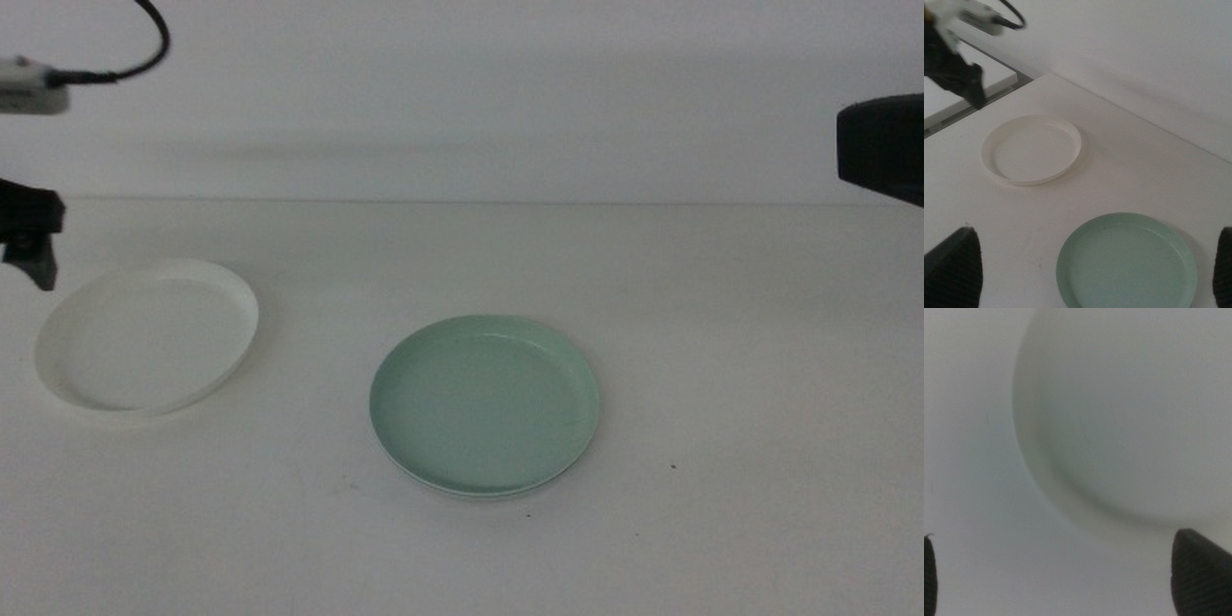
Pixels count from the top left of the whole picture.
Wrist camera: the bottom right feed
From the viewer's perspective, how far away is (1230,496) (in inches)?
9.98

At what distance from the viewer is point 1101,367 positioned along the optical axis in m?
0.249

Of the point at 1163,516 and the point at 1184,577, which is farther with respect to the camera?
the point at 1163,516

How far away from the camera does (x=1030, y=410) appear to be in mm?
246

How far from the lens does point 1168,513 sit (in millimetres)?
253

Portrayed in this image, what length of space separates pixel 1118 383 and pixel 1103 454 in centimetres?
4.6

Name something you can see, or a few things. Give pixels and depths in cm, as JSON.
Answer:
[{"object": "white bowl", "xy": [1161, 410], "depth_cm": 25.0}]

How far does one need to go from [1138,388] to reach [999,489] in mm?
110

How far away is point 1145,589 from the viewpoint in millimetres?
256

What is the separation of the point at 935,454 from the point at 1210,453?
0.577 ft

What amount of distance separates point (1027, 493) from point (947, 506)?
54 millimetres

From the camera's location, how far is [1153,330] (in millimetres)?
249

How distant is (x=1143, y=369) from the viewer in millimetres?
249

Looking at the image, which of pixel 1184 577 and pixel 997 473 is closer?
pixel 1184 577

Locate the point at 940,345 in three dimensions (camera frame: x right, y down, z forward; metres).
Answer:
(-0.090, -0.077, 0.248)

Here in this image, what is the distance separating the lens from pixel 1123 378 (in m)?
0.249

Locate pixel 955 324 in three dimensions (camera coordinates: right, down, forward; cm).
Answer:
(-8.0, -9.0, 24.8)
